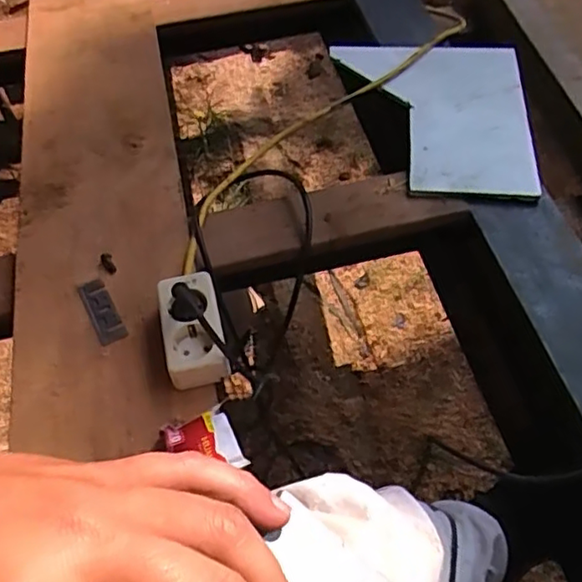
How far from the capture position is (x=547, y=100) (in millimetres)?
964

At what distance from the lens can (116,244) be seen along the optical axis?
2.337ft

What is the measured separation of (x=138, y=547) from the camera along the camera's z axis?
0.570 ft

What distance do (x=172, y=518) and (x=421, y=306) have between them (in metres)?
1.730

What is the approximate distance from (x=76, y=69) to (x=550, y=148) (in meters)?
0.725

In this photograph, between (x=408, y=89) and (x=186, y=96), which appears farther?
(x=186, y=96)

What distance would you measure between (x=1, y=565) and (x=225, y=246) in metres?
0.572

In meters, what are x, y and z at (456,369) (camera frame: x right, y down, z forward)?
(0.454, 0.214, 1.716)

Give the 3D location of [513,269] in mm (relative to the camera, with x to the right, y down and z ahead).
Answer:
(244, -23, 689)

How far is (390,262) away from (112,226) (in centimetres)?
132.2

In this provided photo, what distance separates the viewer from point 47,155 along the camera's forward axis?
2.657 feet

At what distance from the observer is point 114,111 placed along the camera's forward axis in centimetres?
85.6

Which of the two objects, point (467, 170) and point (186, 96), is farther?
point (186, 96)

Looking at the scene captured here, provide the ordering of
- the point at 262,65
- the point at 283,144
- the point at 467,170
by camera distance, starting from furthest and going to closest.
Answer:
1. the point at 262,65
2. the point at 283,144
3. the point at 467,170

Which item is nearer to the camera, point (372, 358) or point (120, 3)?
point (120, 3)

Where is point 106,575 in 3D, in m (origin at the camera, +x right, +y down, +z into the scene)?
(-0.049, 0.076, 0.168)

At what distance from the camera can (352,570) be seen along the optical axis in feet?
0.802

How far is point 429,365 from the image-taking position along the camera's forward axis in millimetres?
1730

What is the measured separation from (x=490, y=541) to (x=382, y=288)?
4.319 ft

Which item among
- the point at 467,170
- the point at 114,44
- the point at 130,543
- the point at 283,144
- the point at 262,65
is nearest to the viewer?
the point at 130,543

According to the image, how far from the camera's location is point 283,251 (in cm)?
71.8

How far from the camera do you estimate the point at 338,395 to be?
5.462ft

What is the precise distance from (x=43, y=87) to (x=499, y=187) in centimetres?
65.6
